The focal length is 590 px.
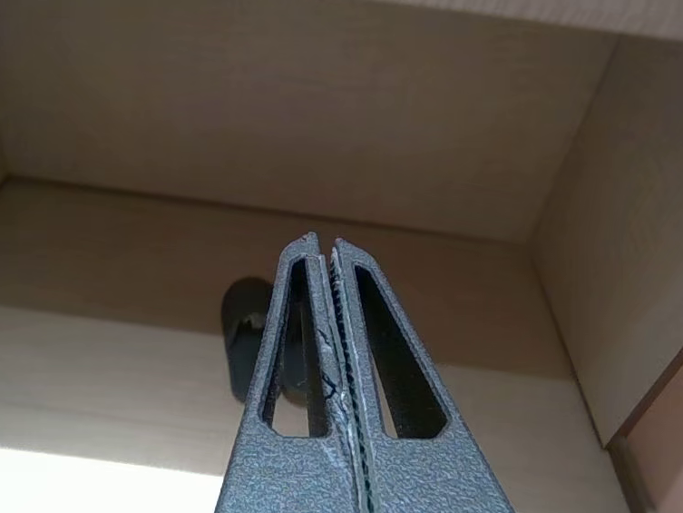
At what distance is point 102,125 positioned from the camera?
3.755 feet

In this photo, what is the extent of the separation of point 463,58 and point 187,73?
1.660 ft

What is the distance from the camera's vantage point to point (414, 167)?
1.200m

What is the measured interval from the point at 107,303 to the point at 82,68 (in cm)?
45.8

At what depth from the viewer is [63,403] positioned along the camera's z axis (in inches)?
32.33

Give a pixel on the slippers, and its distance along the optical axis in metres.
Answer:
(243, 339), 0.959 metres

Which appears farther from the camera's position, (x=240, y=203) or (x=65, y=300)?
(x=240, y=203)

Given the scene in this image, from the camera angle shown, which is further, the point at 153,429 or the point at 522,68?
the point at 522,68

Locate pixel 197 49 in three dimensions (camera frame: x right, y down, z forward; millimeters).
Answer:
(-267, -378, 1060)

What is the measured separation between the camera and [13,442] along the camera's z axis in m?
0.760

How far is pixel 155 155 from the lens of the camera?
3.875ft

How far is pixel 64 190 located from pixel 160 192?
21.0 cm

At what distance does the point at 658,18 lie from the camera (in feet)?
1.785

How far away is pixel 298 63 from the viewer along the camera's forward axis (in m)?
1.078

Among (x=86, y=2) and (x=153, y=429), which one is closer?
(x=153, y=429)

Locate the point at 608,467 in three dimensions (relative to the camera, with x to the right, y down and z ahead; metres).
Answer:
(0.394, 0.315, 0.899)

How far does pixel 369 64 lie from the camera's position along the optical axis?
1.080 m

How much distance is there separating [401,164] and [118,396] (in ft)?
2.277
